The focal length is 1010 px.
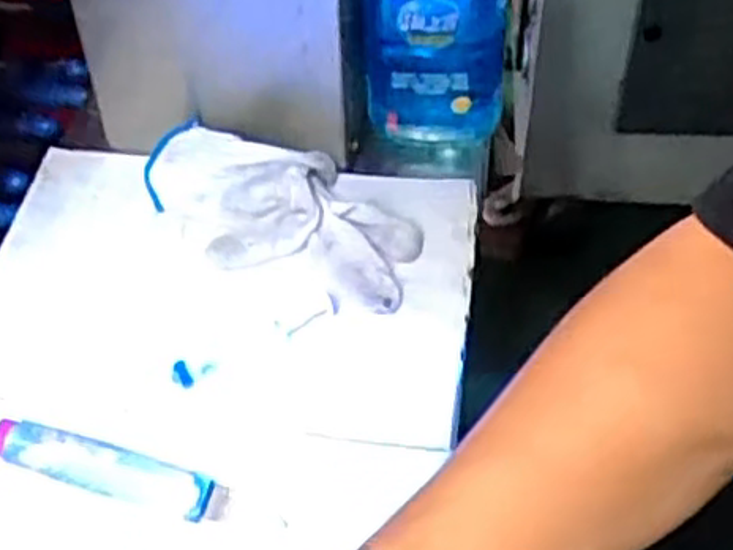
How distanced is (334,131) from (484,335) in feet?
2.477

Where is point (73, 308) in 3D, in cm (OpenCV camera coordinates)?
(-18.2, 2.1, 61.5)

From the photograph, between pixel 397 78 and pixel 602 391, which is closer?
pixel 602 391

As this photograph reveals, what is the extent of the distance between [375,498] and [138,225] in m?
0.242

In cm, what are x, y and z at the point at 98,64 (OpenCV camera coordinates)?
(-17.5, -13.8, 64.3)

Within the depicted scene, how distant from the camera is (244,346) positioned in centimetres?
56.6

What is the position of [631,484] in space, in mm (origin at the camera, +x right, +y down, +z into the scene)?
(99, 79, 395)

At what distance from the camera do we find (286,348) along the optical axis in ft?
1.872

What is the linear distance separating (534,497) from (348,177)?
31.1cm

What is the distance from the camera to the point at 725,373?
0.387m

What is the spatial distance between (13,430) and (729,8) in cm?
102.3

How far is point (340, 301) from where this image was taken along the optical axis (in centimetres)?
58.9

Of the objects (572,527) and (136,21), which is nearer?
(572,527)

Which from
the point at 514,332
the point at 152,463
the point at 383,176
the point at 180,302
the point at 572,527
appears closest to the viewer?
the point at 572,527

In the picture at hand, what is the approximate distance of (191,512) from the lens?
0.505 m

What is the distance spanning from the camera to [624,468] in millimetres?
393

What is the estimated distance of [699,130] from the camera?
4.656 ft

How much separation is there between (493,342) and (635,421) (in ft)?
3.163

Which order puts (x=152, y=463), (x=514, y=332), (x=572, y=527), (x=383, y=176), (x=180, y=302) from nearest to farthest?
(x=572, y=527)
(x=152, y=463)
(x=180, y=302)
(x=383, y=176)
(x=514, y=332)

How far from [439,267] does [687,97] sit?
889 millimetres

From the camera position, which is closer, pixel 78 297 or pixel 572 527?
pixel 572 527

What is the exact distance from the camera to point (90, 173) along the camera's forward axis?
66.0cm

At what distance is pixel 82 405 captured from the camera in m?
0.553
